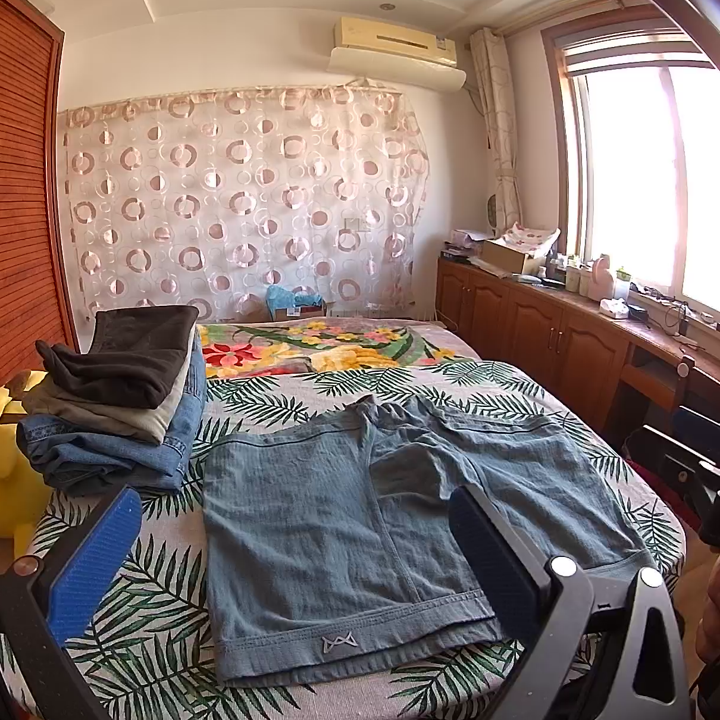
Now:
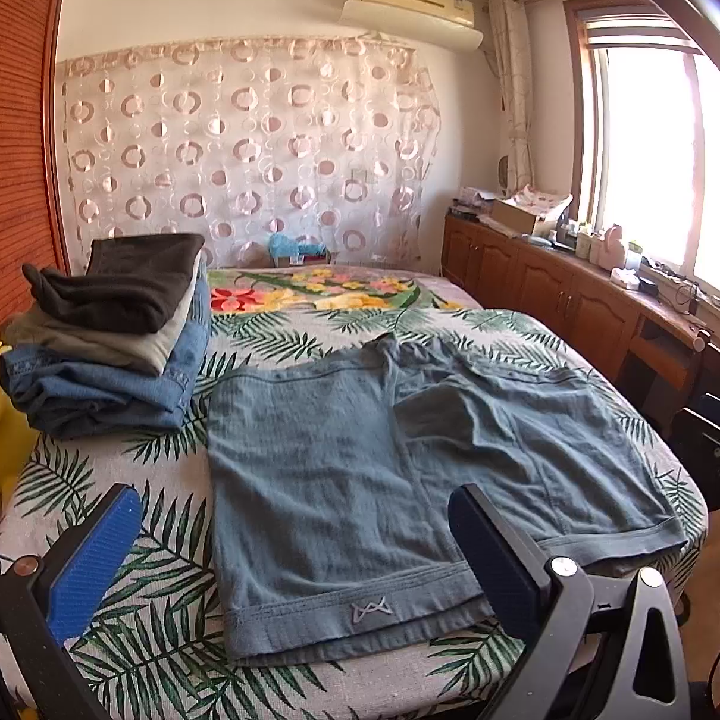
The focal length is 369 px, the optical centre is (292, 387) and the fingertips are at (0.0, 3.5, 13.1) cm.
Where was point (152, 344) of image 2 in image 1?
[152, 417]
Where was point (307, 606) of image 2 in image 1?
[284, 639]
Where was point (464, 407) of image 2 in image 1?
[432, 465]
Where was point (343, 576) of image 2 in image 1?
[316, 615]
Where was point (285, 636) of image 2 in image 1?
[265, 662]
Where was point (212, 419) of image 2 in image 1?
[207, 481]
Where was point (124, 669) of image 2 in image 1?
[132, 689]
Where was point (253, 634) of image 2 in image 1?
[239, 660]
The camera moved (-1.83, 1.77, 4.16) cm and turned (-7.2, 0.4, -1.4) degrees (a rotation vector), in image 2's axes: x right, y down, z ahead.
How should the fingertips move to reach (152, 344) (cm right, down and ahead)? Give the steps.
In image 1: (152, 417)
Lens distortion: too large to triangulate
Depth ~ 26.6 cm
Right of the camera ~ -10.8 cm
Down from the camera ~ -3.3 cm
Offset = (right, down, depth) - fingertips = (-10.8, -3.3, 26.6) - (0.0, 3.5, 13.1) = (-10.8, -6.8, 13.5) cm
If I closed now, would that point be between the fingertips? no
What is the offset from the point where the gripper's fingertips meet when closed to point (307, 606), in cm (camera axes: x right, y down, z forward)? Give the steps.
In image 1: (284, 639)
Lens distortion: too large to triangulate
Depth ~ 17.2 cm
Right of the camera ~ 0.8 cm
Down from the camera ~ 11.7 cm
Offset = (right, down, depth) - fingertips = (0.8, 11.7, 17.2) - (0.0, 3.5, 13.1) = (0.8, 8.2, 4.1) cm
If I closed now, would that point be between the fingertips? no
